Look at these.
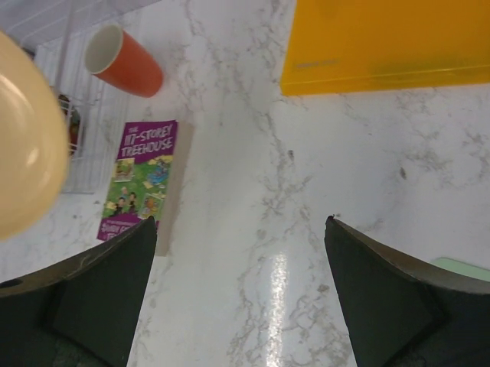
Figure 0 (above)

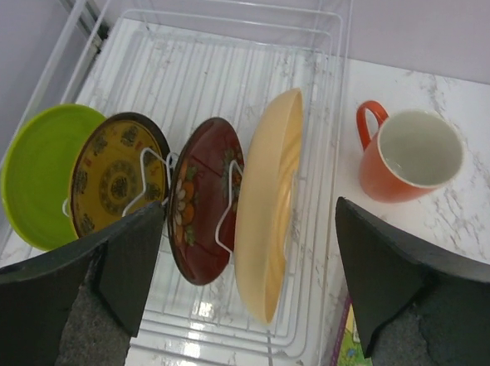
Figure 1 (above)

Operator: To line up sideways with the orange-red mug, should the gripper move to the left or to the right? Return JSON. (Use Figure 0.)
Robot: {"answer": "left"}
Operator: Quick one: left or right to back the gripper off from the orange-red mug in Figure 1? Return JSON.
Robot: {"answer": "left"}
